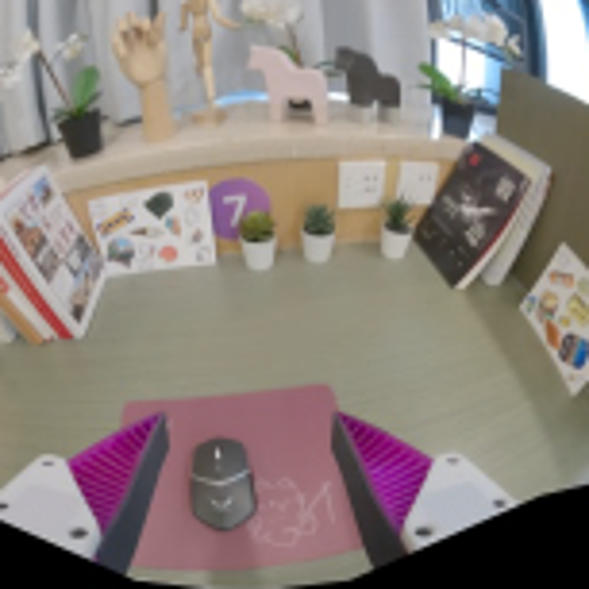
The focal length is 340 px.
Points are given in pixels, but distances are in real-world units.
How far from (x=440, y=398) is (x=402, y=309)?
0.165 metres

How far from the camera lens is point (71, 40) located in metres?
0.356

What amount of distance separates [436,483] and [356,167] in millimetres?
542

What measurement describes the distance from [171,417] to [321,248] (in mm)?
365

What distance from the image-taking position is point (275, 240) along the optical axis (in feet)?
1.833

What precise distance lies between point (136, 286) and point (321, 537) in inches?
19.08

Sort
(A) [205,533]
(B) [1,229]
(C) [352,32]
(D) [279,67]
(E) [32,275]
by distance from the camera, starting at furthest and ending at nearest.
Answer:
1. (C) [352,32]
2. (D) [279,67]
3. (E) [32,275]
4. (B) [1,229]
5. (A) [205,533]

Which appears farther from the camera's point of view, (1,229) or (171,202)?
(171,202)

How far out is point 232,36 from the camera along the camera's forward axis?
69.2 centimetres

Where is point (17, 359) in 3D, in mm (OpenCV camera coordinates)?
(-441, 112, 399)

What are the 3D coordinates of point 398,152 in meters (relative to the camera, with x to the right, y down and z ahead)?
(0.195, -0.252, 0.549)

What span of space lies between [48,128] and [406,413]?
945 millimetres

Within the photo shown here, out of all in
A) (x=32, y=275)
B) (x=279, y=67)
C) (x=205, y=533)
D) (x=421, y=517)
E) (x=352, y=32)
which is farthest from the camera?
(x=352, y=32)

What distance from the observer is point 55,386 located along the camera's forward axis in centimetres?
37.6

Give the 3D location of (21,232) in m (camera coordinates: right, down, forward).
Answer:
(-0.360, -0.083, 0.334)

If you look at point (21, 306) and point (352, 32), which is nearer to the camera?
point (21, 306)

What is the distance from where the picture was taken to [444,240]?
585 mm

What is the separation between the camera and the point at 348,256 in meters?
0.618

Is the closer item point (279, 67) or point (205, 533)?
point (205, 533)

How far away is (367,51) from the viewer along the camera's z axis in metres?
0.712

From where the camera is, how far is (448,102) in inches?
21.42

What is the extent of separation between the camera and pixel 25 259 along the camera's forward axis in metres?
0.341

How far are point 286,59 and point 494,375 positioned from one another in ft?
2.018
